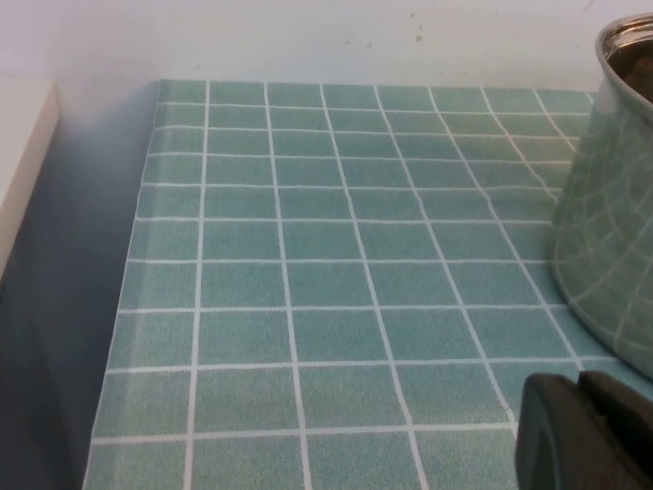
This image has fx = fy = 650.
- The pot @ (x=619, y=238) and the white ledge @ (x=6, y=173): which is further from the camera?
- The white ledge
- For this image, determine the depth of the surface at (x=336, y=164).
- 50 cm
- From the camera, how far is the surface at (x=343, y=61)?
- 61 cm
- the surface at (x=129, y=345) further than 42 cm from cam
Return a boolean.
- False
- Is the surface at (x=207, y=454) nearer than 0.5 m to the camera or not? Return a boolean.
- True
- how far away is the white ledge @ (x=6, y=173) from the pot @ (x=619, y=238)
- 40 cm
